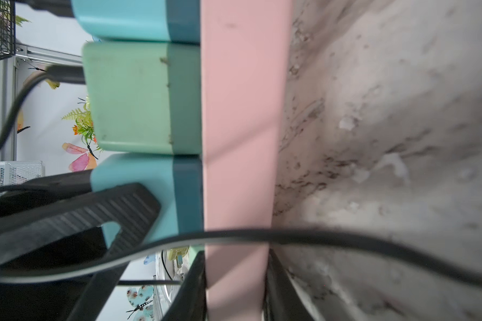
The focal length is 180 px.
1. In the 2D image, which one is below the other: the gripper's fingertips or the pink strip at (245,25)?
The gripper's fingertips.
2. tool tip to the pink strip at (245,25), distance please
9.7 cm.
